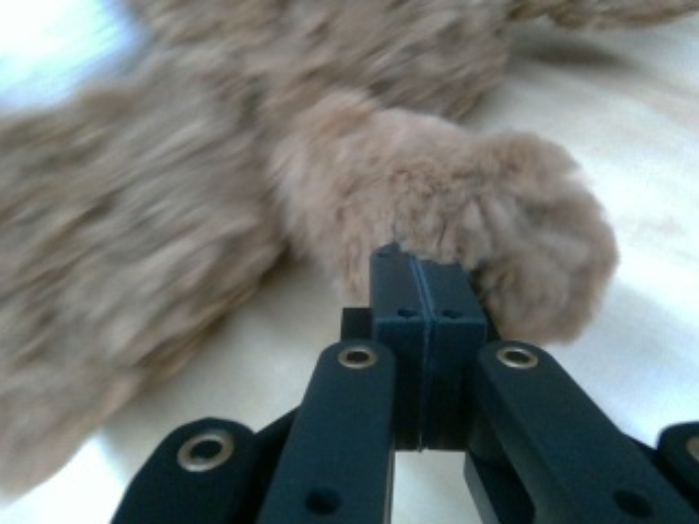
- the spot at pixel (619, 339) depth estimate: 0.154 m
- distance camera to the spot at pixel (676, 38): 0.220 m
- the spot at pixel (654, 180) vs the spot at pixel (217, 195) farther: the spot at pixel (654, 180)
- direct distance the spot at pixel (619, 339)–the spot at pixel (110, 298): 0.163 m
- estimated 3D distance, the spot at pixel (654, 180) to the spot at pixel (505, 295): 0.129 m
